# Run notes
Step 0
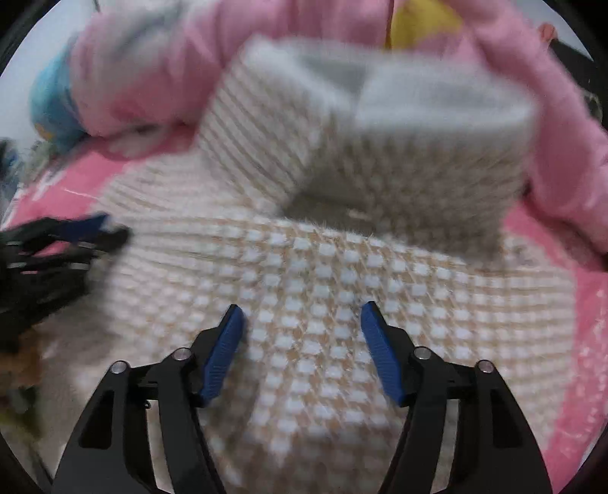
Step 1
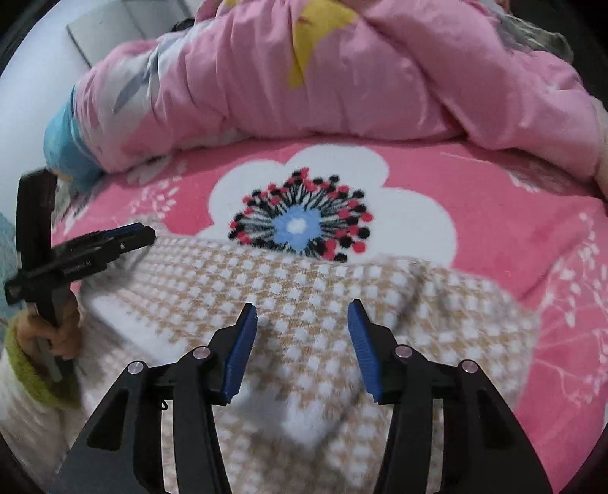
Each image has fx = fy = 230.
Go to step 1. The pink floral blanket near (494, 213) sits 15.1 centimeters from the camera.
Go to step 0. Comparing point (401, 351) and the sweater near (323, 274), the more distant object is the sweater near (323, 274).
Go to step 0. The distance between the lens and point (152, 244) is 14.8 centimeters.
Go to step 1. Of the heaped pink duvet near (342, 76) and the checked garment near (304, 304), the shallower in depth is the checked garment.
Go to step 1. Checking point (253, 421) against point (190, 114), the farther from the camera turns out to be point (190, 114).
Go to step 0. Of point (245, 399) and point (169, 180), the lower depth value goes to point (245, 399).
